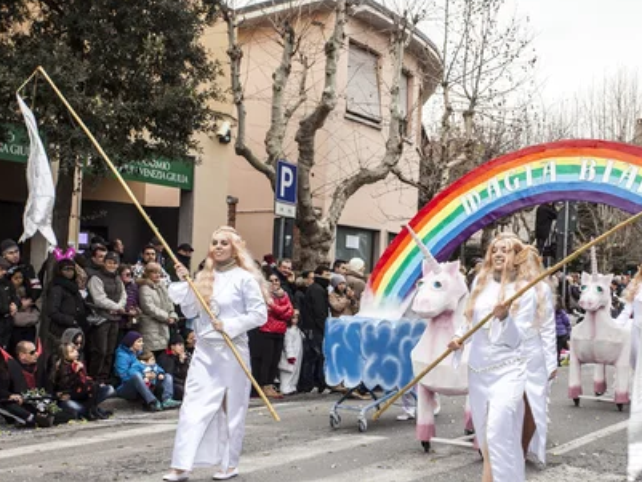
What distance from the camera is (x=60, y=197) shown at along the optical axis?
40.6ft

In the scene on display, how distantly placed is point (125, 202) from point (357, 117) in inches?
256

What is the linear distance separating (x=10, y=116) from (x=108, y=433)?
4384mm

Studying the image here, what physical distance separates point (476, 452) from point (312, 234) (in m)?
8.04

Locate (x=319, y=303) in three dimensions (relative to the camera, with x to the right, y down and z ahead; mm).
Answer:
(-21, 916, 13209)

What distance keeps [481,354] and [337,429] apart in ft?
12.3

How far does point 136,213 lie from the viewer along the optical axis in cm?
2026

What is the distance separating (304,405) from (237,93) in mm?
6020

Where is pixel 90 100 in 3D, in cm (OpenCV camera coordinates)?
(-271, -166, 1088)

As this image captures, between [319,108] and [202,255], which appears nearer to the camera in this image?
[319,108]

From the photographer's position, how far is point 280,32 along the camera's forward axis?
15.8 metres

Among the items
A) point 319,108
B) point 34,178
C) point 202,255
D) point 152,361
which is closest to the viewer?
point 34,178

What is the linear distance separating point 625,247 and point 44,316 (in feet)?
92.5

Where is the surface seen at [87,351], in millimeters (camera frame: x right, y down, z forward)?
(-2796, 1328, 10972)

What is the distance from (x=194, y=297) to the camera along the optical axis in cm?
743

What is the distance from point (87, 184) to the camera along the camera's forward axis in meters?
18.4

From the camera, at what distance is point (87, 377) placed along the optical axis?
10.1 metres

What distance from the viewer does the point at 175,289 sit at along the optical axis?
736 cm

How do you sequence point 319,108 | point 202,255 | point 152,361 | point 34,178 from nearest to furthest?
point 34,178, point 152,361, point 319,108, point 202,255

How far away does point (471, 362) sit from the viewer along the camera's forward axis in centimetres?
630

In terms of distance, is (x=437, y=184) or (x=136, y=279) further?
(x=437, y=184)

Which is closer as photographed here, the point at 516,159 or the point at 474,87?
the point at 516,159

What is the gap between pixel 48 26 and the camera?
12.0 metres
